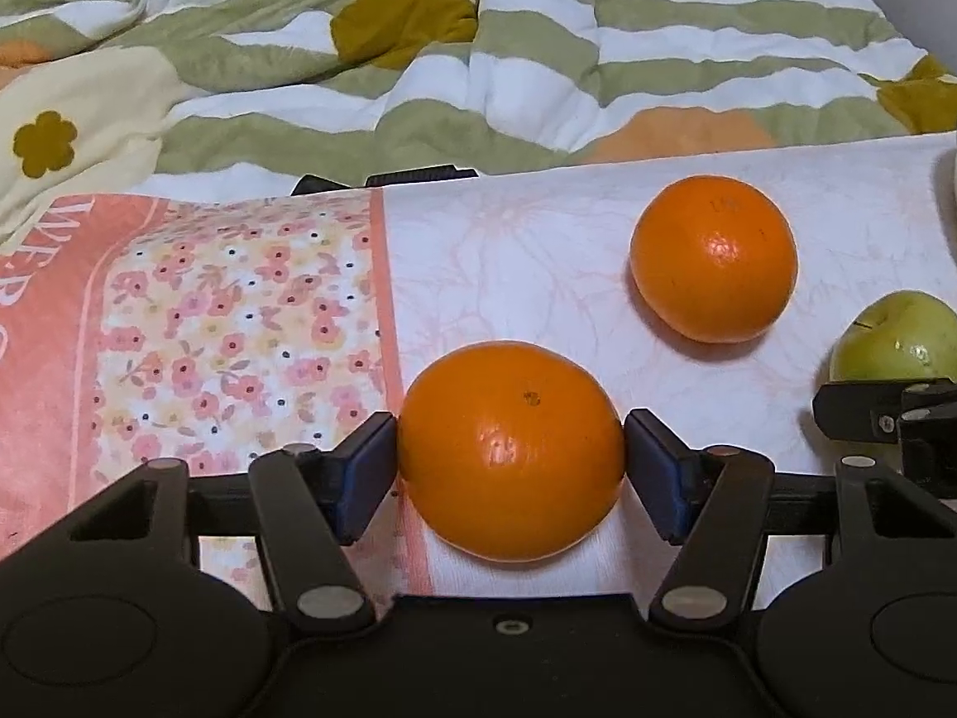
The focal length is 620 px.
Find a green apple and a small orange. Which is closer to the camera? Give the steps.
Green apple: pixel (907, 337), depth ≈ 16.5 cm
Small orange: pixel (512, 442), depth ≈ 13.0 cm
Depths: 13.0 < 16.5
Answer: small orange
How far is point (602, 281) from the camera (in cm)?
21.9
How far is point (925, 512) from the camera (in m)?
0.08
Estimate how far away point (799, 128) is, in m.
0.49
